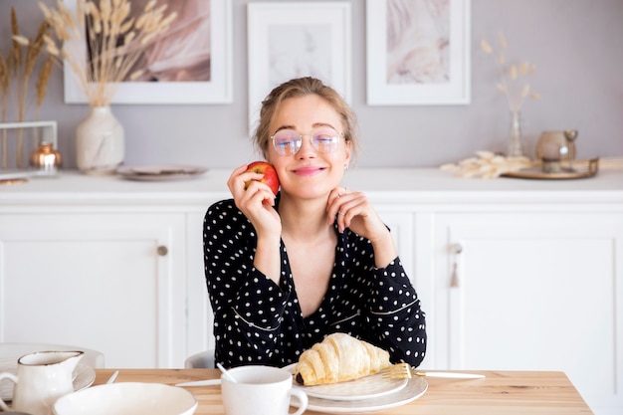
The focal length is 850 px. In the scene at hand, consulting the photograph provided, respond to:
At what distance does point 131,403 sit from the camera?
3.72ft

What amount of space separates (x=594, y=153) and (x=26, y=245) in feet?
6.70

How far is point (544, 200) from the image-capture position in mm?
2615

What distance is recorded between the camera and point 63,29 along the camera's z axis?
297 centimetres

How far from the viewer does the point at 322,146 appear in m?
1.73

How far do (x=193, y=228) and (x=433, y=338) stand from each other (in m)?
0.83

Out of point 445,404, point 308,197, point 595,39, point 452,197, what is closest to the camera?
point 445,404

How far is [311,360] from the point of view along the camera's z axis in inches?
51.4

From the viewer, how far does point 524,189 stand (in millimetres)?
2627

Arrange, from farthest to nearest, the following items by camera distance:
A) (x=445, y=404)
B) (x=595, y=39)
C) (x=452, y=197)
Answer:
(x=595, y=39) > (x=452, y=197) > (x=445, y=404)

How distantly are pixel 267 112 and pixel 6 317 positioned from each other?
4.40 feet

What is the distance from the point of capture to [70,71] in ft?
10.3

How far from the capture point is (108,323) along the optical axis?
270 cm

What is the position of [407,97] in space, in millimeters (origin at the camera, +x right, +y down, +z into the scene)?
(355, -409, 3150)

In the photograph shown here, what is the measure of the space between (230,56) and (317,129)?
4.87ft

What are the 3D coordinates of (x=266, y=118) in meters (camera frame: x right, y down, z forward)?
(-0.10, -0.19, 1.86)

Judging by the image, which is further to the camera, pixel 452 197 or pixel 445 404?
pixel 452 197

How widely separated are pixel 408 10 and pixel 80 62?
1.22 metres

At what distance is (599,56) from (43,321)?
2.17 metres

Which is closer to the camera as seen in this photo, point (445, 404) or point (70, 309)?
point (445, 404)

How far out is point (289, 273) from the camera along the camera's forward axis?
5.77 ft

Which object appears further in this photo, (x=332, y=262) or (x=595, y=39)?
(x=595, y=39)

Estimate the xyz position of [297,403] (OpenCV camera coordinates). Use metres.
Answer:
(-0.02, 0.29, 1.24)
